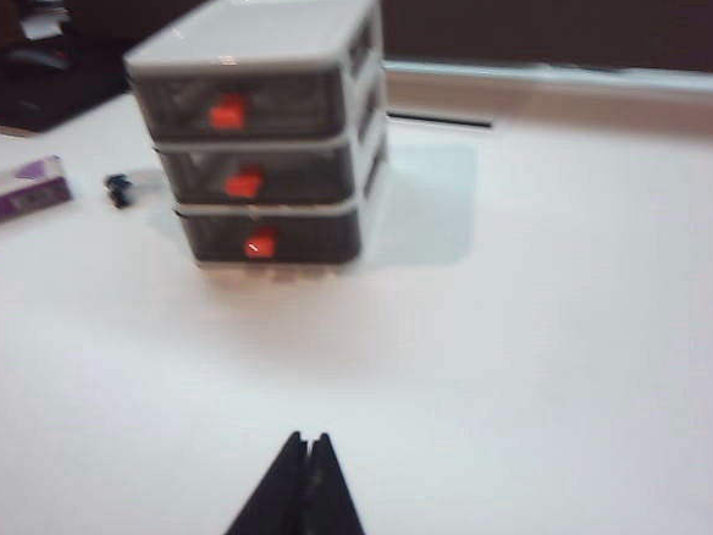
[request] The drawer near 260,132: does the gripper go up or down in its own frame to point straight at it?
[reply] It's down in the gripper's frame.
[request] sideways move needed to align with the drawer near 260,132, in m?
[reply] 0.06 m to the left.
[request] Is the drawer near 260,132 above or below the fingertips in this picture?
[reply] In the picture, the drawer near 260,132 is above the fingertips.
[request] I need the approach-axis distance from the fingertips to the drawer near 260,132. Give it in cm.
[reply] 26 cm ahead.
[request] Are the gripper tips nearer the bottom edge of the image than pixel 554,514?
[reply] No.
